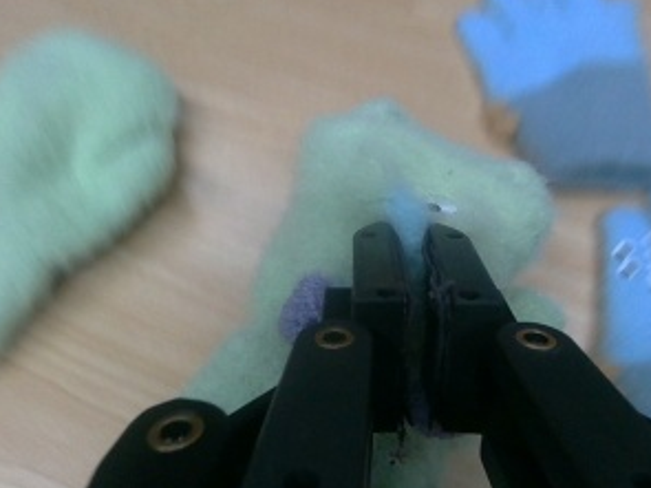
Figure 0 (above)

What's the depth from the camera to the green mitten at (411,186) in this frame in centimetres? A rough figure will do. 10
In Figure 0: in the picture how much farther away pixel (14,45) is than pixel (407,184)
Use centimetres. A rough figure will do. 11
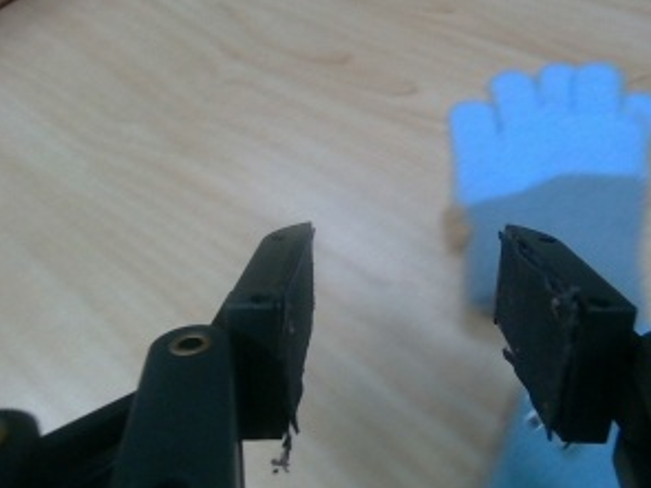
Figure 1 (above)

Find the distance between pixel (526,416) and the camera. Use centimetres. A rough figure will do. 14
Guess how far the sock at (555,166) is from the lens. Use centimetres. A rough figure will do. 18
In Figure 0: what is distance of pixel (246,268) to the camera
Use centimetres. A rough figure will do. 16
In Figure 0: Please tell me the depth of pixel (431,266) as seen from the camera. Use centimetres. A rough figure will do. 9
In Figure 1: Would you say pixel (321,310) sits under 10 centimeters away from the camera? No.
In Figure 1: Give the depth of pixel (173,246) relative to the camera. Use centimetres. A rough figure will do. 20
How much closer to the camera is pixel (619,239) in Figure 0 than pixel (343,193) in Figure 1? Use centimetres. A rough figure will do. 5
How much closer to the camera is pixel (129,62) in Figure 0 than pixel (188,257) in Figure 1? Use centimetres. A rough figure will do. 3
